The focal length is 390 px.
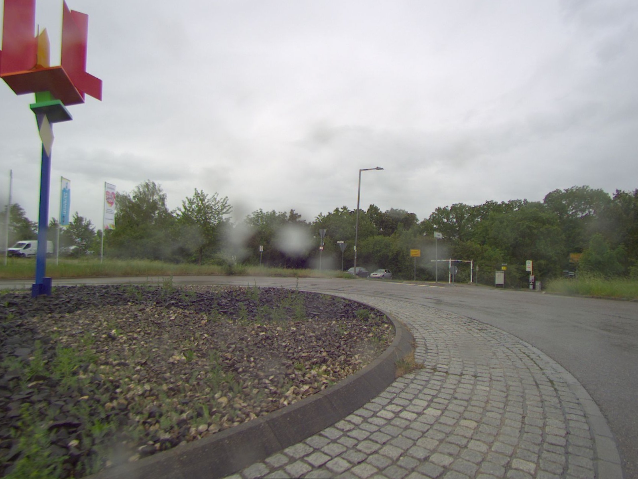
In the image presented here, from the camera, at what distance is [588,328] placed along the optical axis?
8229mm

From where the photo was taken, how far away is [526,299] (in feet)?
41.1

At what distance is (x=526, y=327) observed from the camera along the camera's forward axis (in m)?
8.00

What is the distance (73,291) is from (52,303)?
5.42ft

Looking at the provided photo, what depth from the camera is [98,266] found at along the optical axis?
961 inches

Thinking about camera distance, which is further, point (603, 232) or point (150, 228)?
point (150, 228)

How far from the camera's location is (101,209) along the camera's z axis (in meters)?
34.5

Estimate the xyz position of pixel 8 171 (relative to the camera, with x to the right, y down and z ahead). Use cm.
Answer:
(-2465, -521, 2987)

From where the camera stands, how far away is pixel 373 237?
189 feet

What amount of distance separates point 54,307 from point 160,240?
146 feet

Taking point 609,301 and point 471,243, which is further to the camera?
point 471,243

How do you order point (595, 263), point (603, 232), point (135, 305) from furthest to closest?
point (603, 232) > point (595, 263) > point (135, 305)

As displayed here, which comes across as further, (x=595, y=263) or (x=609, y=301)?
(x=595, y=263)

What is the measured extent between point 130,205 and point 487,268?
162 feet

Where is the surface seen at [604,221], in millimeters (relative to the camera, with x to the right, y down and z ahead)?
(19618, -1180, 28222)

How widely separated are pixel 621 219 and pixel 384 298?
24.3 meters

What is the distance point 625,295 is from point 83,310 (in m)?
16.3

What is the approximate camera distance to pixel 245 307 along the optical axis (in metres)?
7.68

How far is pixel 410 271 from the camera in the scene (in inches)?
2179

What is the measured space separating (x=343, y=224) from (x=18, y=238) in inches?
1879

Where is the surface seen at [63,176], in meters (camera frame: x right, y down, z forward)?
(-22.25, -5.26, 33.12)

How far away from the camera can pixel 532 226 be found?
6926 centimetres

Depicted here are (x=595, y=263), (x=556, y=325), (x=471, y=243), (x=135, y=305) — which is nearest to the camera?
(x=135, y=305)
